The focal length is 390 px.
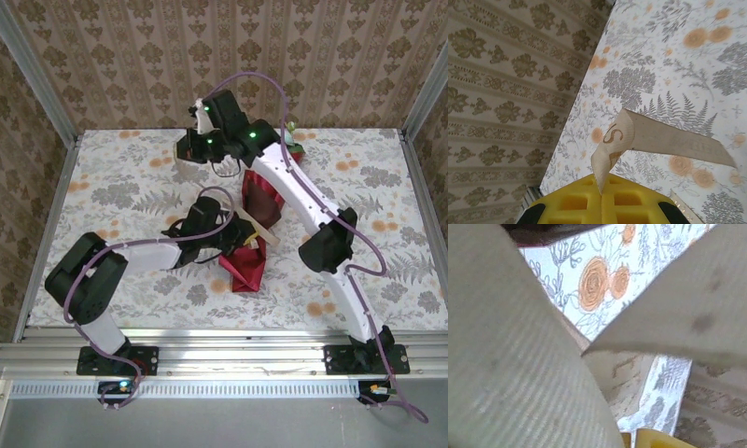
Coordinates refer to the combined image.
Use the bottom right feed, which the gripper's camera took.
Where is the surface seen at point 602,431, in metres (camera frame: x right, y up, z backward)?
(0.001, -0.015, -0.063)

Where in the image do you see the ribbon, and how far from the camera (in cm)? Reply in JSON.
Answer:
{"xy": [451, 357], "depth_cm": 5.2}

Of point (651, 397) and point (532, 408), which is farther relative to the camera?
point (651, 397)

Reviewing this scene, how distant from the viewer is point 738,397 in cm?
62.7

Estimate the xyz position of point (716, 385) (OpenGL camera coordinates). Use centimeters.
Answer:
(19.9, -8.3, -64.4)

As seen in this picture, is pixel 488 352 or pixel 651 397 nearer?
pixel 488 352

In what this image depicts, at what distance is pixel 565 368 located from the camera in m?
0.061

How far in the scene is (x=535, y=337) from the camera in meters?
0.059

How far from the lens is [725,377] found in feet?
2.084

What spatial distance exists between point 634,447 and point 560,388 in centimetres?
3.1

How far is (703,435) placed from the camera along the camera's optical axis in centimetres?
66.0

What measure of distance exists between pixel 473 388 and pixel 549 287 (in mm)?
177

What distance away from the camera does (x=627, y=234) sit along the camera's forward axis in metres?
0.291

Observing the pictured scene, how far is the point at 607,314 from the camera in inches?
11.79

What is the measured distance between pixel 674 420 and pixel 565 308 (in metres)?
0.401

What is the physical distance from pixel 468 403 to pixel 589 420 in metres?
0.019

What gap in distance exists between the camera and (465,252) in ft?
0.190
